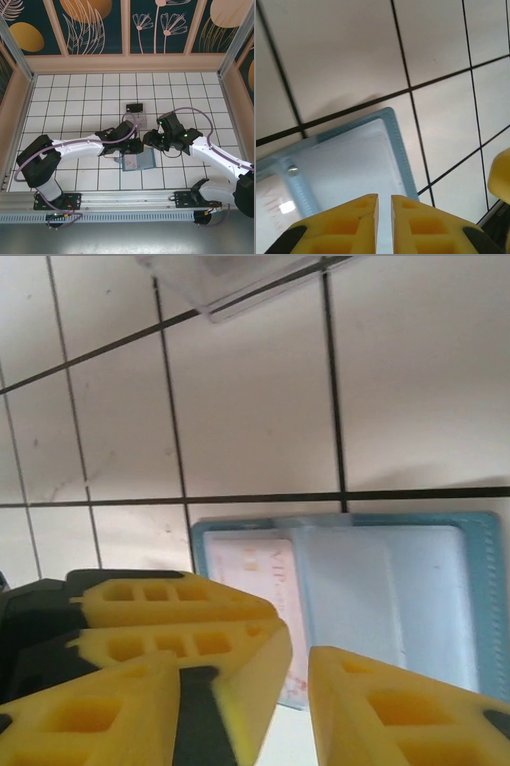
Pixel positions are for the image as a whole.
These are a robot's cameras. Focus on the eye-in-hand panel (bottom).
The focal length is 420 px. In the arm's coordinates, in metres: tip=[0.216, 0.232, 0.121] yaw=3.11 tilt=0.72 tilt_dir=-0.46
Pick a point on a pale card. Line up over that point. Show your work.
Pale card: pixel (267, 575)
Spot straight below the gripper: (403, 555)
Offset right in the image: about -0.065 m
Offset up in the image: about -0.019 m
Image right, in the arm's axes = (cos(yaw), sin(yaw)) = (cos(3.11), sin(3.11)) = (-1.000, 0.032)
Image up, in the arm's axes = (-sin(yaw), cos(yaw)) = (-0.032, -1.000)
Move = offset right * image right + offset up * image up = -0.065 * (-1.000, 0.032) + (-0.019) * (-0.032, -1.000) = (0.066, 0.017) m
Goal = tip + move = (0.216, 0.232) + (0.066, 0.017) = (0.282, 0.249) m
Length of the move = sqrt(0.066^2 + 0.017^2) = 0.068 m
Already lined up (within 0.02 m)? 0.068 >= 0.02, so no
